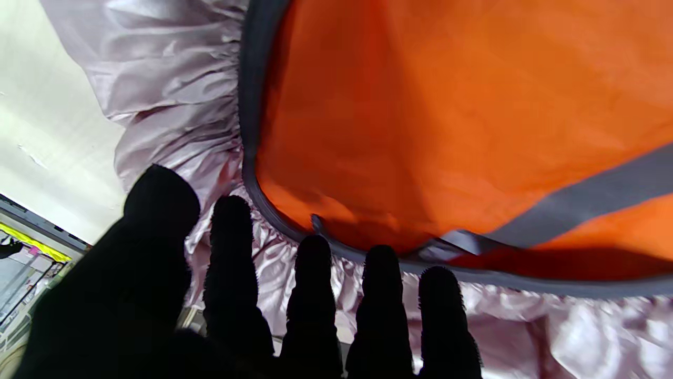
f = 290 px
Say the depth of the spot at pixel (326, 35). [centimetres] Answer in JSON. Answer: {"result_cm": 10.2}
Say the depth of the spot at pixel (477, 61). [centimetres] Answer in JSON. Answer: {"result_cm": 9.6}
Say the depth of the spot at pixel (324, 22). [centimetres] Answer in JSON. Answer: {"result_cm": 9.9}
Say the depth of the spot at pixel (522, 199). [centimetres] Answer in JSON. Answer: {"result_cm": 12.2}
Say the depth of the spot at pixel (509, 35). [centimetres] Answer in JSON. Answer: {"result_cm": 8.9}
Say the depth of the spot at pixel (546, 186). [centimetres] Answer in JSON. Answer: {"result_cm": 12.1}
